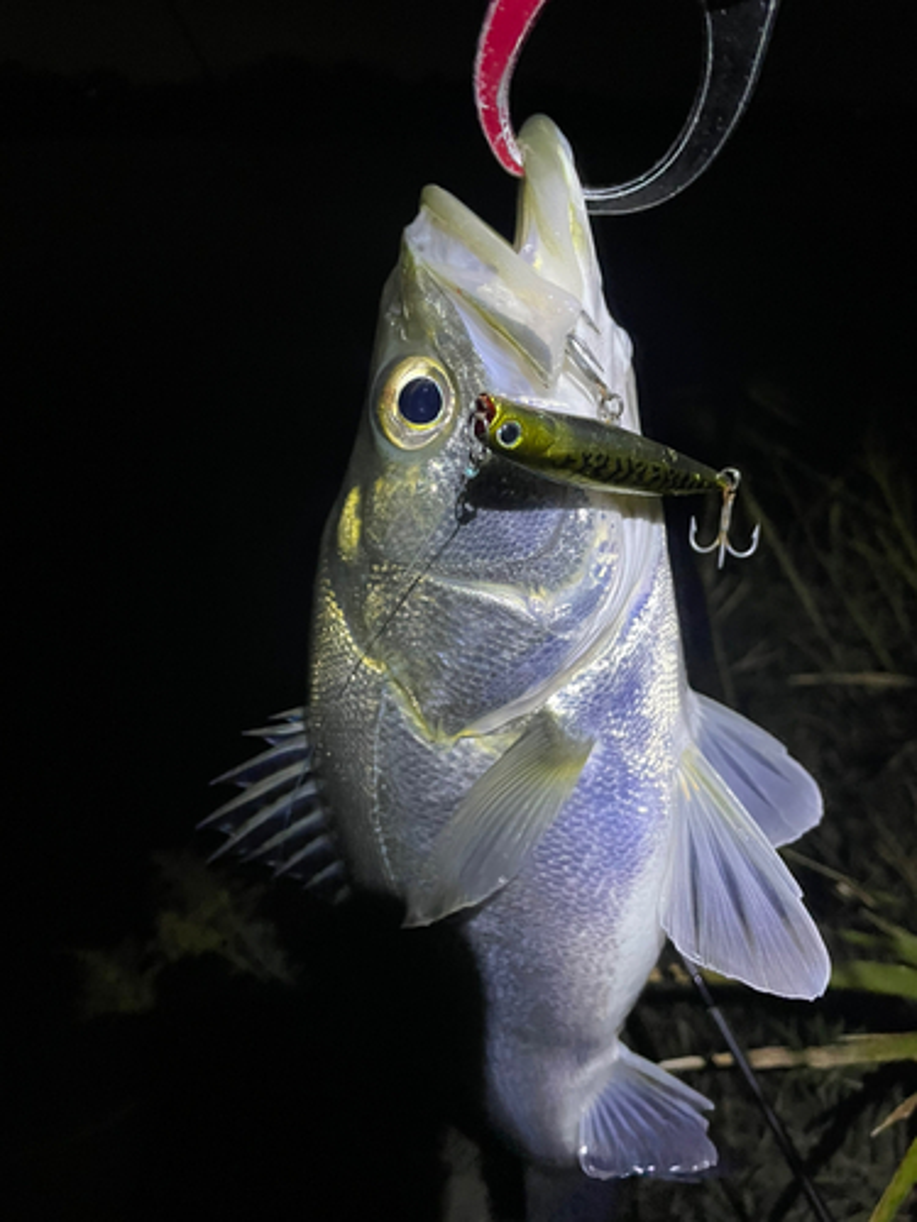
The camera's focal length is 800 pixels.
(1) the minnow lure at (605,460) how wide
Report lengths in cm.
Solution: Around 1.8 cm, I'd say.
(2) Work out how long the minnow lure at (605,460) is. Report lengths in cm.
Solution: Roughly 8.3 cm.
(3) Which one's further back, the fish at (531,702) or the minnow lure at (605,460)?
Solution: Looks like the fish.
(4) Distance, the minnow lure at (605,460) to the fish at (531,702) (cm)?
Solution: Around 9.9 cm, point to point.
